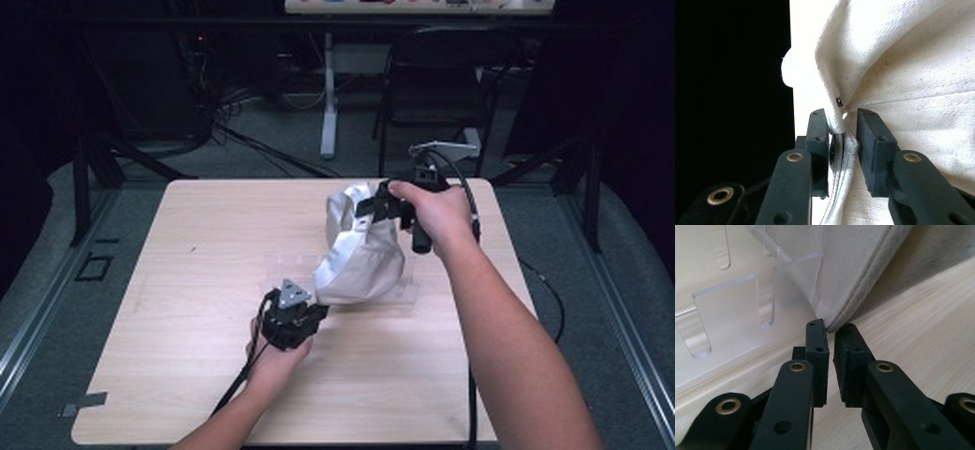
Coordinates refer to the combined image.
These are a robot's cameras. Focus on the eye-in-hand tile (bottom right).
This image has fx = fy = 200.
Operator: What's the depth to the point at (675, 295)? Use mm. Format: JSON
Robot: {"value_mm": 149}
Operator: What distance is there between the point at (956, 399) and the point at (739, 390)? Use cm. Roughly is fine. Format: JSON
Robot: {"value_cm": 12}
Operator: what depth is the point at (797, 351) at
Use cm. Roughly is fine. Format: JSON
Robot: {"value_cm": 10}
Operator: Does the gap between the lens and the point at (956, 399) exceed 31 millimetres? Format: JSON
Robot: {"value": true}
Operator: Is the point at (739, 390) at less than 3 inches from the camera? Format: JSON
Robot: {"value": false}
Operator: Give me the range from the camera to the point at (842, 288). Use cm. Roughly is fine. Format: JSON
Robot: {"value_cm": 10}
